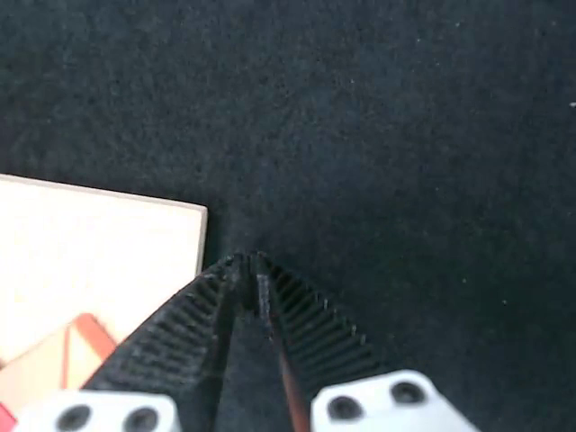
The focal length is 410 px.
closest to cam between the surface at (510, 40) and the surface at (335, 354)?

The surface at (335, 354).

So how far away from us is the tray at pixel (172, 237) in this picture?

12.6 cm.

depth from camera for the surface at (72, 147)

12.4 cm.

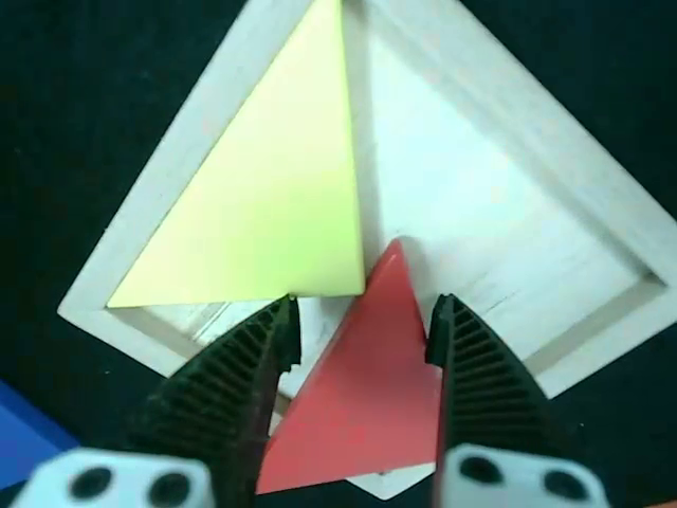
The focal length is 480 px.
closest to cam between the red triangle at pixel (365, 392) and the yellow triangle at pixel (275, 201)?

The yellow triangle.

So how far away from us is the tray at pixel (181, 159) in this picture?

11.2 cm.

depth from camera for the surface at (290, 339)

11.8 cm.

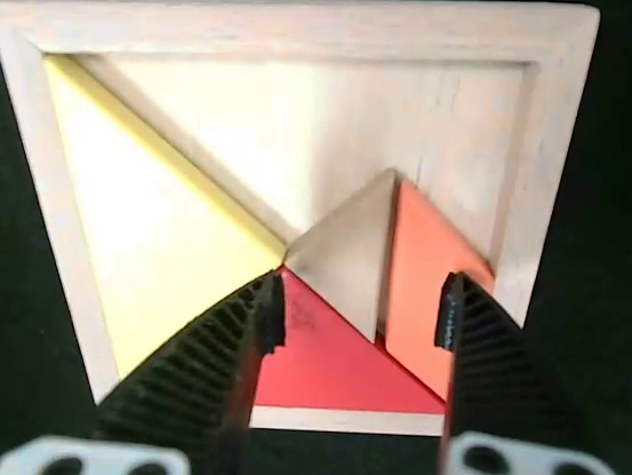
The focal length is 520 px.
closest to cam between the yellow triangle at pixel (151, 250) and the square wooden tray at pixel (306, 26)?

The square wooden tray.

So how far away from us is the red triangle at pixel (334, 357) in this picture?

15.2 cm.

depth from camera for the surface at (578, 223)

13.2 cm.

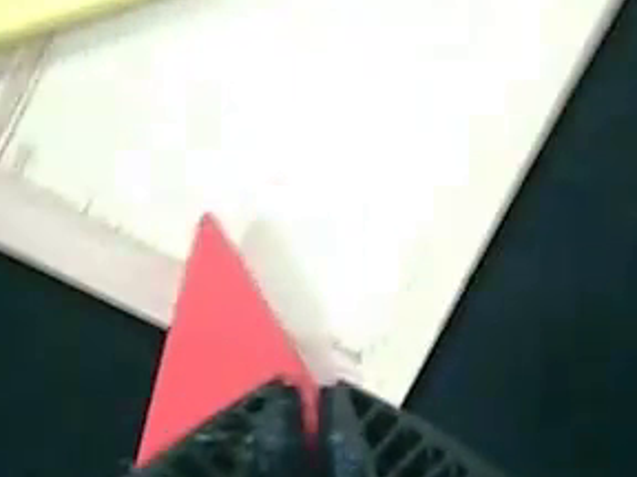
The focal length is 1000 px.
So how far away from us is the tray at pixel (558, 93) in this picture?

18.9 cm.

depth from camera for the surface at (607, 27)

18.9 cm.

